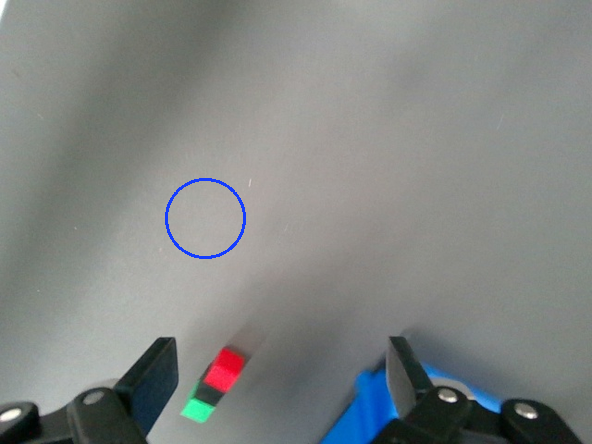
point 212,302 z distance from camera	46.8 cm
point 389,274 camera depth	45.6 cm
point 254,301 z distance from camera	46.9 cm
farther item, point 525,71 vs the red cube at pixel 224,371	The red cube at pixel 224,371
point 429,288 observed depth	46.2 cm
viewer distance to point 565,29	37.3 cm
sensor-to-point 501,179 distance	42.0 cm
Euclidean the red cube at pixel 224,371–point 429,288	28.8 cm
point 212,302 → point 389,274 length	23.3 cm
